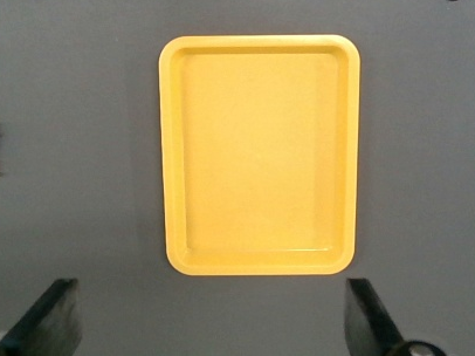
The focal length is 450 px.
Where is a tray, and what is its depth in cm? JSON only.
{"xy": [260, 109], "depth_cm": 63.5}
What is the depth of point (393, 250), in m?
0.665
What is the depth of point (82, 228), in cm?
67.3
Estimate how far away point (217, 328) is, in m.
0.693
